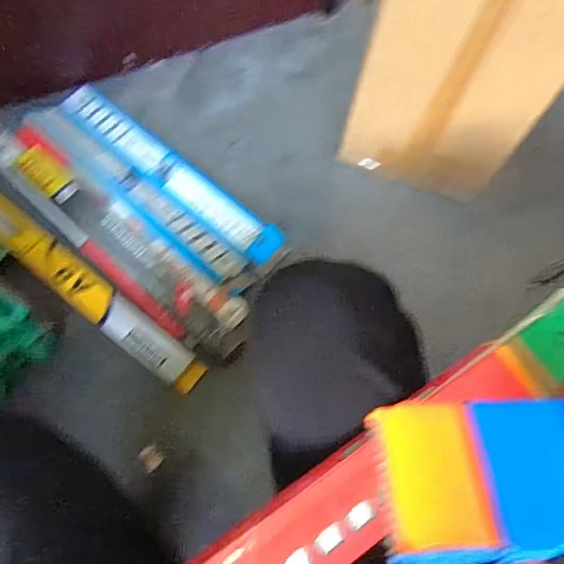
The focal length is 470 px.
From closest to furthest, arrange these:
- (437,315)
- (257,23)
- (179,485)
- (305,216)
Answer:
(179,485), (437,315), (305,216), (257,23)

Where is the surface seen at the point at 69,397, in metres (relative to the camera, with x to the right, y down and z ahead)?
(-0.354, 0.193, 0.781)

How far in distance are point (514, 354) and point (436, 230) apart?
21.96 inches

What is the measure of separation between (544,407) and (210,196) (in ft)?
2.405

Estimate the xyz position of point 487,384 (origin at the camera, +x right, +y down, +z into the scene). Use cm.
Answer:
(14.8, 7.4, 33.8)

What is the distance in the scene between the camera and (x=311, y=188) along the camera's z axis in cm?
91.8

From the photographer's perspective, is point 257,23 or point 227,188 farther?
point 257,23

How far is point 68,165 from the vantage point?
884mm

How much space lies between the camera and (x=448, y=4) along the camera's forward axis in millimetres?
569

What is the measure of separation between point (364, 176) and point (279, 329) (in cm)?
58.8

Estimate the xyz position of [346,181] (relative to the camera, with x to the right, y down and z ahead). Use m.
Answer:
(0.127, -0.198, 0.926)

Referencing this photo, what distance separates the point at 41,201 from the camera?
85.6 centimetres

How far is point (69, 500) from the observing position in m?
0.382

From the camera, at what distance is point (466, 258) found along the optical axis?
84.5cm

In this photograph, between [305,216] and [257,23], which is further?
[257,23]

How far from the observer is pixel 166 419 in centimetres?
74.5

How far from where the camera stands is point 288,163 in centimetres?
92.6

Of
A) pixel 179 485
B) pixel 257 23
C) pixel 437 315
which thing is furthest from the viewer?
pixel 257 23

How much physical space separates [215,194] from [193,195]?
40mm

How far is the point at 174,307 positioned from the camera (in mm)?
777

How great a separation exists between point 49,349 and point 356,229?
23.00 inches

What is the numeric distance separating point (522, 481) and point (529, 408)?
0.031 m

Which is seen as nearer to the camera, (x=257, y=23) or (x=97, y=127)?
(x=97, y=127)
